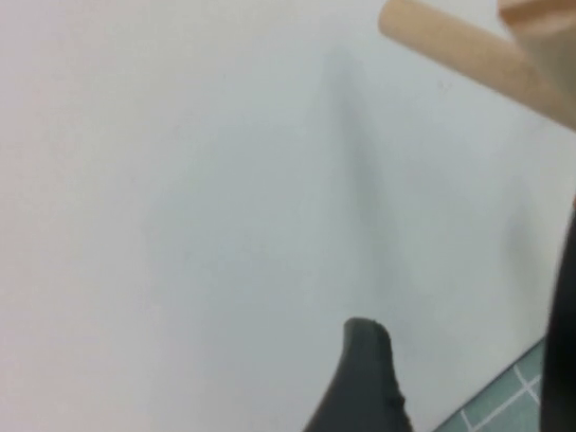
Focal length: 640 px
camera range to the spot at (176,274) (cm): 26.4
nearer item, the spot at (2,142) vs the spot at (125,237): spot at (2,142)
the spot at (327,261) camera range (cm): 29.8
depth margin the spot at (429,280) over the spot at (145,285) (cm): 7.9
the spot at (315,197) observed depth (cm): 27.6
